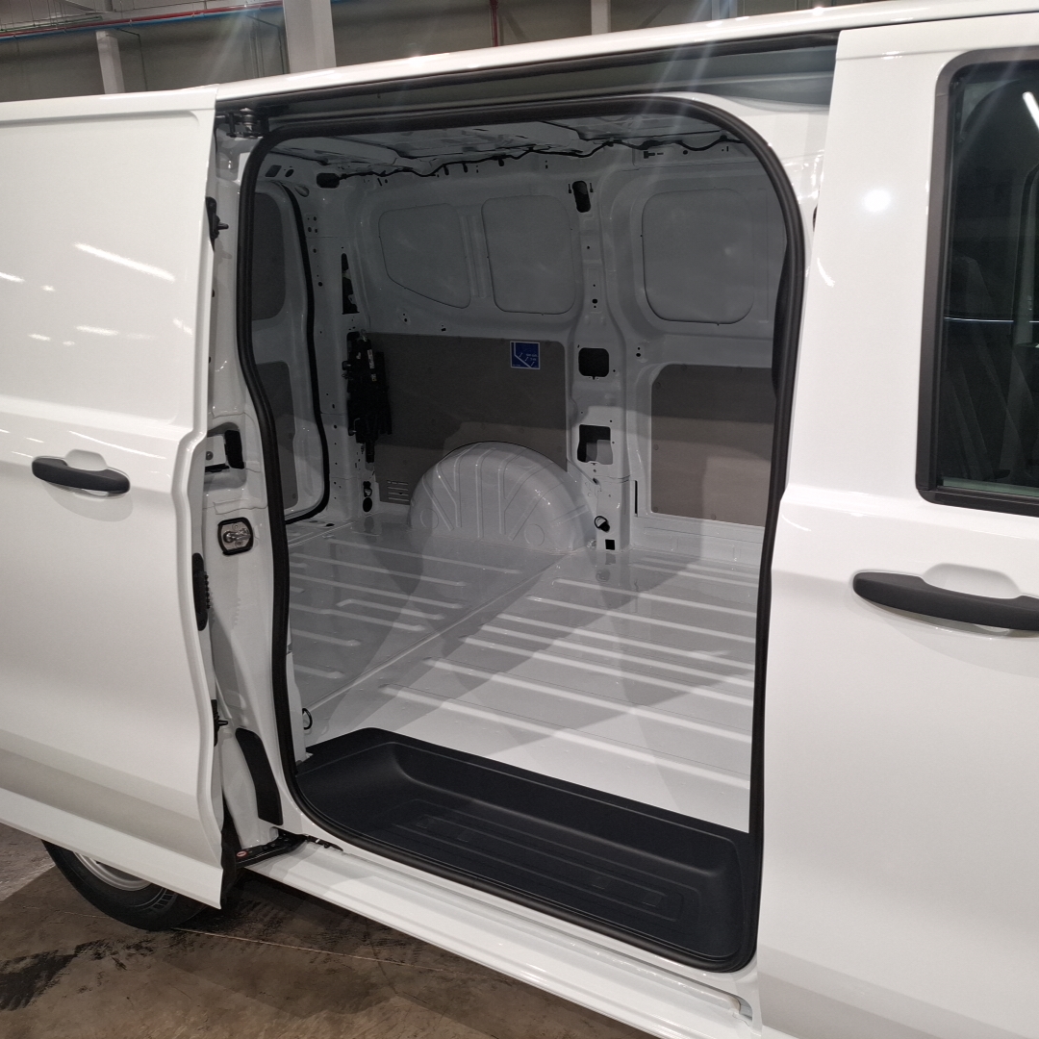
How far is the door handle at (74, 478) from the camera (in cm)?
169.1
